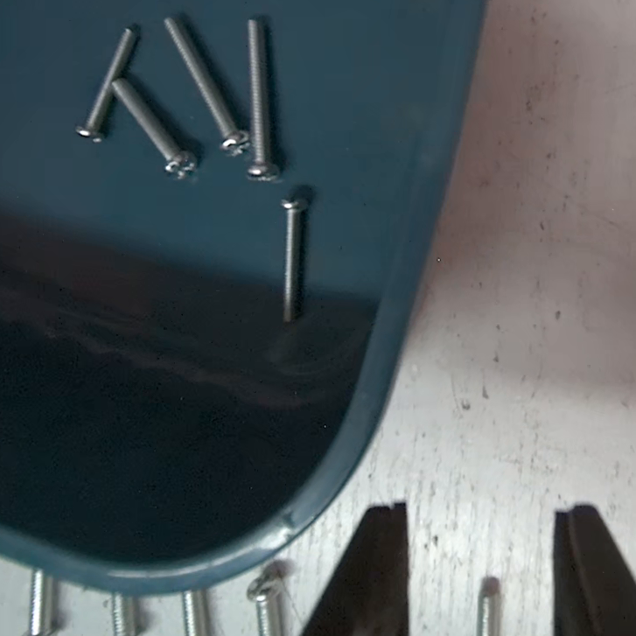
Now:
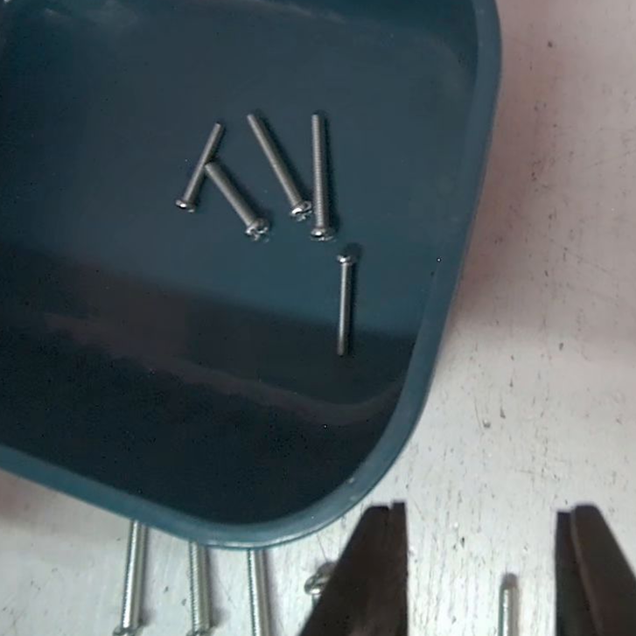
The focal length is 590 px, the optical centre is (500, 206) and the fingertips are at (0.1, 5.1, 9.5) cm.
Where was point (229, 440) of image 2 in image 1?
[145, 428]
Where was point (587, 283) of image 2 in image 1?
[591, 238]
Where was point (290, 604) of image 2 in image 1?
[232, 608]
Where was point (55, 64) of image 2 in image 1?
out of view
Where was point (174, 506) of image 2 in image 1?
[67, 544]
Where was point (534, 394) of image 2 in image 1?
[523, 371]
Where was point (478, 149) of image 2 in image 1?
[461, 59]
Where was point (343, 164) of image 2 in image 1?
[290, 84]
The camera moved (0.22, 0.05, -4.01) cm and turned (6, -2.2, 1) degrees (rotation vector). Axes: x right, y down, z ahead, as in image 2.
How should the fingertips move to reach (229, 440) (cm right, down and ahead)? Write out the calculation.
Same point in image 1: (145, 428)
Lens distortion: small
With the camera's turn undone = (145, 428) rotated by (-6, 2.2, -1) degrees = (164, 502)
Disparity in x = 164 - 229 = -65 px
Pixels from centre = 164 - 500 = -336 px
Depth = (focal length · move right - pixels from centre · move ahead) / disparity = (590 · 0.22 - (-336) · (-4.01)) / (-65) = (129.8 - 1347.36) / (-65) = -1217.56 / (-65) = 18.7 cm
Right of the camera ≈ -8.6 cm
Down from the camera ≈ 7.0 cm
From the fingertips = (right, down, depth) - fingertips = (-8.6, 7.0, 18.7) - (0.1, 5.1, 9.5) = (-8.7, 1.9, 9.2) cm
Would closing now pinch that exact spot? no
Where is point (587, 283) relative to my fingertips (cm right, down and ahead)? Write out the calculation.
Same point in image 1: (591, 238)
Lens distortion: small
With the camera's turn undone = (591, 238) rotated by (-6, 2.2, -1) degrees = (617, 299)
Disparity in x = 617 - 587 = 30 px
Pixels from centre = 617 - 500 = 117 px
Depth = (focal length · move right - pixels from centre · move ahead) / disparity = (590 · 0.22 - 117 · (-4.01)) / 30 = (129.8 - (-469.17)) / 30 = 598.97 / 30 = 20.0 cm
Right of the camera ≈ 3.0 cm
Down from the camera ≈ 2.4 cm
From the fingertips = (right, down, depth) - fingertips = (3.0, 2.4, 20.0) - (0.1, 5.1, 9.5) = (2.9, -2.7, 10.5) cm
Would closing now pinch that exact spot? no
